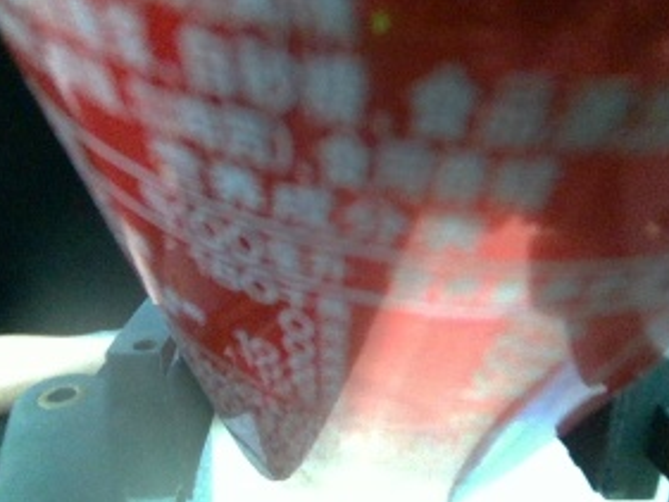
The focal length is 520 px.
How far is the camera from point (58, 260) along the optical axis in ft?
3.74

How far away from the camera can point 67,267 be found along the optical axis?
1.15 metres

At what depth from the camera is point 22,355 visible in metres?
0.45

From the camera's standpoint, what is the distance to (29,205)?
1090 mm

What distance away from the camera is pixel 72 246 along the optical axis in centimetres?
113.3

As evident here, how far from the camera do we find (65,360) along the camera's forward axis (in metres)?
0.44

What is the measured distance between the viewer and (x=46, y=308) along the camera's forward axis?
3.832 ft

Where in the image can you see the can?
(463, 201)

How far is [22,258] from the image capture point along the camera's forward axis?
112.5 centimetres
